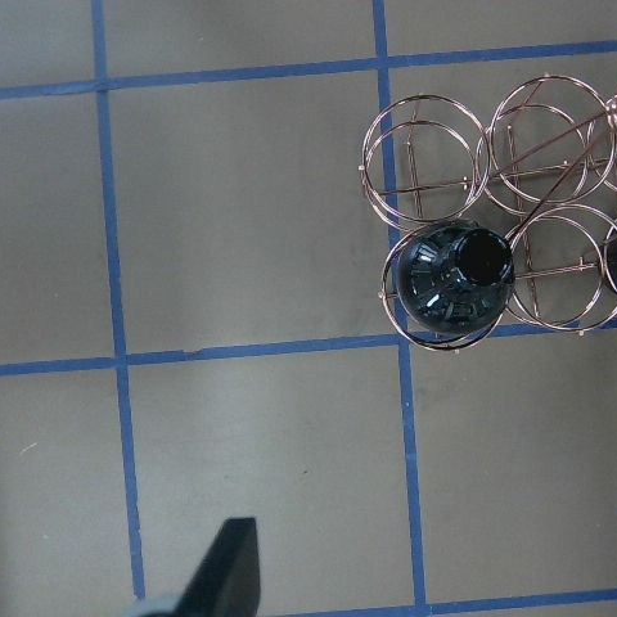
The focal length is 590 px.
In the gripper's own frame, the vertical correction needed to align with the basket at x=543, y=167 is 147 mm up.
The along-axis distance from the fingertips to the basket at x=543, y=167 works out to 370 mm.
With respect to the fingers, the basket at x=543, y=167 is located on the right.
